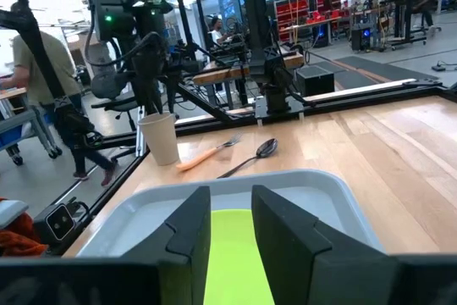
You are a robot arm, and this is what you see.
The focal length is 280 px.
the tray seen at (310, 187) from gripper fingertips: 0.335 m
